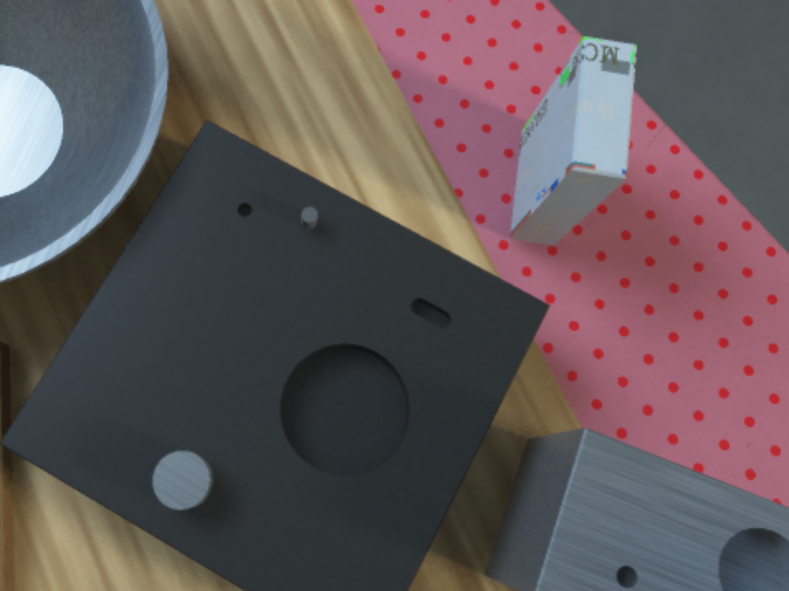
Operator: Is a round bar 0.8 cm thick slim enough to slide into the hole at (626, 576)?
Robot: nope
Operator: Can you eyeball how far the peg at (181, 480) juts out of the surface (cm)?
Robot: about 1.0 cm
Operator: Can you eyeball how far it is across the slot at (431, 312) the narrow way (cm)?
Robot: about 0.5 cm
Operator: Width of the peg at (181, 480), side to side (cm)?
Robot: about 1.4 cm
